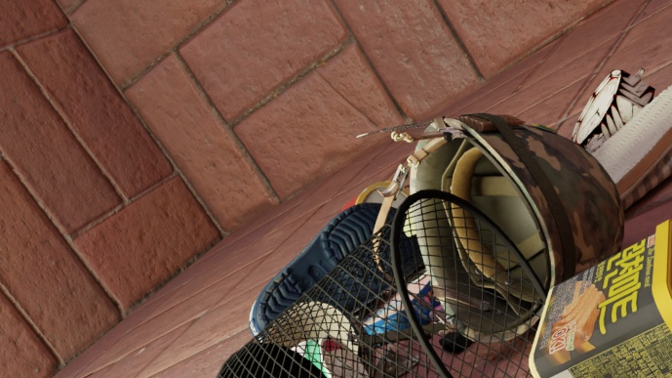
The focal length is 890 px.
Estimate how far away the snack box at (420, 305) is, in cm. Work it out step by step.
Edges: (363, 329), (443, 309)
Physical size parallel to the image plane ~ 9.7 cm
Apparent size = sqrt((443 - 363)**2 + (329 - 309)**2) = 82 px
Depth = focal length * physical size / apparent size = 890 * 9.7 / 82 = 105.3 cm
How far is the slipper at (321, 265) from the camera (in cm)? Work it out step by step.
Edges: (249, 317), (380, 204)
Physical size parallel to the image plane ~ 20.1 cm
Apparent size = sqrt((380 - 249)**2 + (317 - 204)**2) = 173 px
Depth = focal length * physical size / apparent size = 890 * 20.1 / 173 = 103.4 cm
